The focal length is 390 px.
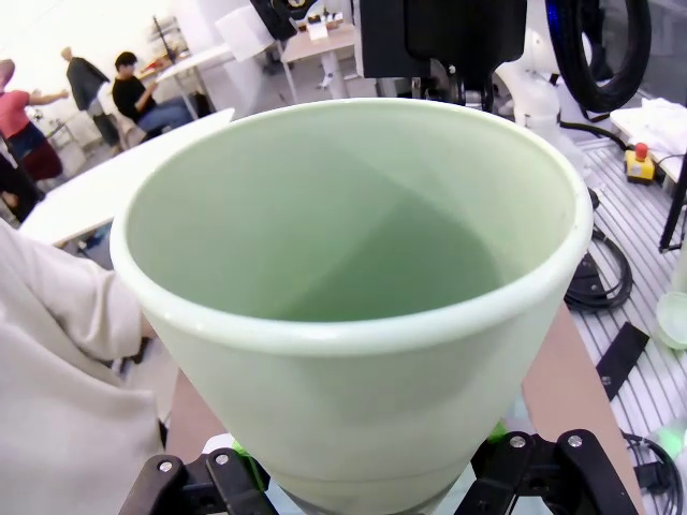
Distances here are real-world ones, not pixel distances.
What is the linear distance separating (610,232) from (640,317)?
0.766 feet

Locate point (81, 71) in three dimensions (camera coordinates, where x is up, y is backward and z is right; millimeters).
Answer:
(2455, -3765, -3366)

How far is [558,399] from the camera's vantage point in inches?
15.83

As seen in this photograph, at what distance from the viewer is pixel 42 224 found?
1.344 m

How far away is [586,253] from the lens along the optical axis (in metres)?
0.692

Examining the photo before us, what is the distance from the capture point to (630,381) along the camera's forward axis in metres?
0.500

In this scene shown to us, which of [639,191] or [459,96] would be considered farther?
[639,191]

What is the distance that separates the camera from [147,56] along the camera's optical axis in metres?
3.728

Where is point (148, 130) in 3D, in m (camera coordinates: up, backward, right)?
(1.258, -3.246, -1.851)

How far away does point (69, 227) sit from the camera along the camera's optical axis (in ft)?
3.891

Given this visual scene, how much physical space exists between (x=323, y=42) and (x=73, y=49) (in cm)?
388.0

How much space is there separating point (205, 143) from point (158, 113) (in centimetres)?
379.1

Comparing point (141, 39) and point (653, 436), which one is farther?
point (141, 39)

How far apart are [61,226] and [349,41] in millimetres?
1697

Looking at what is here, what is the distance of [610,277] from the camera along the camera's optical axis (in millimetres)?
649

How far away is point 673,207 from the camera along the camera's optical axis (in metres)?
0.514

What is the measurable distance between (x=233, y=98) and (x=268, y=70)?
4.574ft

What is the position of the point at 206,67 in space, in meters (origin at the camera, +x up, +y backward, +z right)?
(2.019, -3.511, -1.413)

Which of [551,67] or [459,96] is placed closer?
[459,96]

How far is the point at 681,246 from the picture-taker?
0.567m

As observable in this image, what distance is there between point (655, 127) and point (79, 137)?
6568 mm

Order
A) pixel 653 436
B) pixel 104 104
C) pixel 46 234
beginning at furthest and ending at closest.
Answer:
pixel 104 104, pixel 46 234, pixel 653 436

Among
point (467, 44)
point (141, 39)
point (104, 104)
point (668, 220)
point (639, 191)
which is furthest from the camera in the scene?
point (104, 104)
